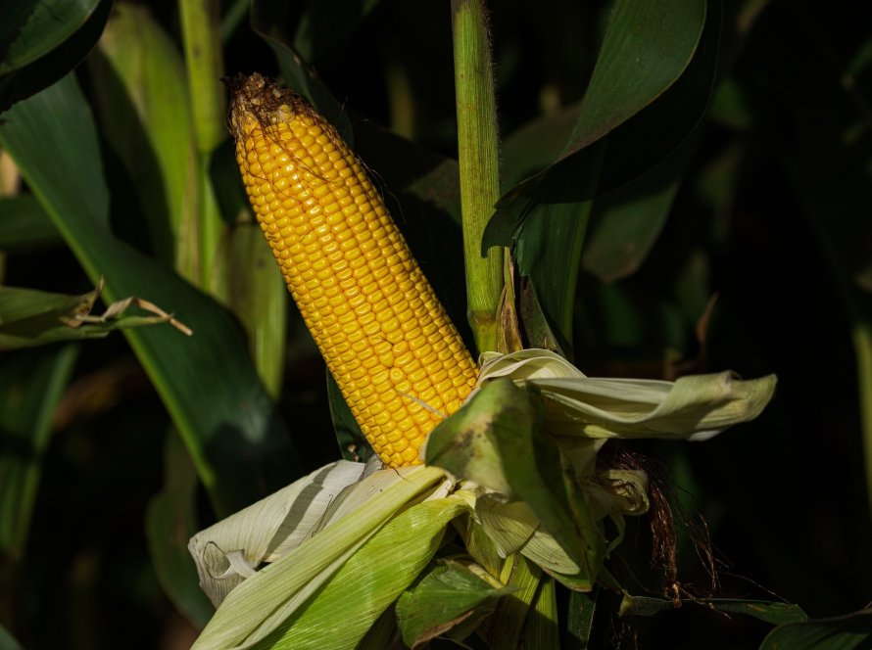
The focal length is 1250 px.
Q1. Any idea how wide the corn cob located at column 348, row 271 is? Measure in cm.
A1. 5 centimeters

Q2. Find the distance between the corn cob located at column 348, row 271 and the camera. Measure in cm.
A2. 53 centimeters

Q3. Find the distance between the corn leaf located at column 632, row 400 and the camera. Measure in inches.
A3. 20 inches

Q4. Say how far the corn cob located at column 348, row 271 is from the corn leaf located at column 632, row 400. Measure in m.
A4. 0.13 meters

